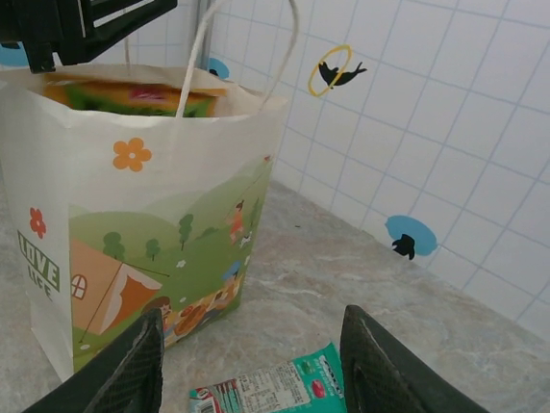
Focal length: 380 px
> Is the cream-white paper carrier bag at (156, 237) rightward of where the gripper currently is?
nope
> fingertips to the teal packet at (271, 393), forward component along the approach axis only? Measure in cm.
15
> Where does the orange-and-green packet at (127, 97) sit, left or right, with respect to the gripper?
left
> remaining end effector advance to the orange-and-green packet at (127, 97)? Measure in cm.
29
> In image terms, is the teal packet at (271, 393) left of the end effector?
nope
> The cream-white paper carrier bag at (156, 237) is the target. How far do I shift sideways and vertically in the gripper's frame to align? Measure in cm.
8 left / 9 down
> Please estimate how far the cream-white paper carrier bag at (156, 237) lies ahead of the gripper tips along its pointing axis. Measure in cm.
18
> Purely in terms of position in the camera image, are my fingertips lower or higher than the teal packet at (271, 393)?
higher
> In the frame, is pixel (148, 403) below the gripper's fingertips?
yep
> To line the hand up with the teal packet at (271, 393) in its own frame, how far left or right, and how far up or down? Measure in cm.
2 right / 24 down
